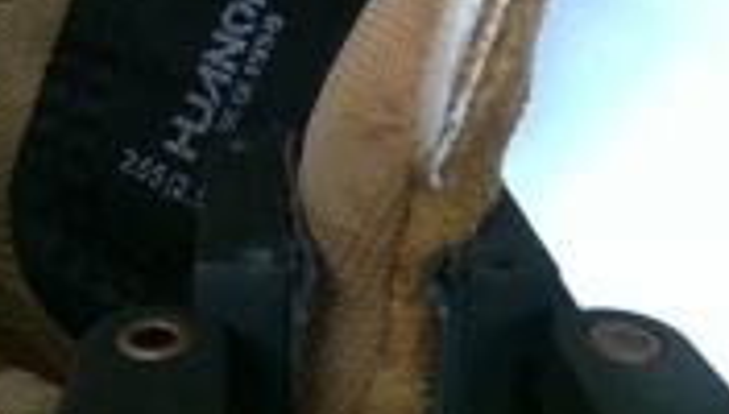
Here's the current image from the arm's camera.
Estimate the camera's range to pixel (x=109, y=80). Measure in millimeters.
approx. 187 mm
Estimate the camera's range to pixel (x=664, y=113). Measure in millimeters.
approx. 223 mm
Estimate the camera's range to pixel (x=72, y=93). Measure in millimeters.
approx. 187 mm
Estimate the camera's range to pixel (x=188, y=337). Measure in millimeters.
approx. 73 mm
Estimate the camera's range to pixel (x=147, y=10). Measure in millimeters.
approx. 186 mm
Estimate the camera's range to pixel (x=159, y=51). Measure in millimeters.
approx. 187 mm
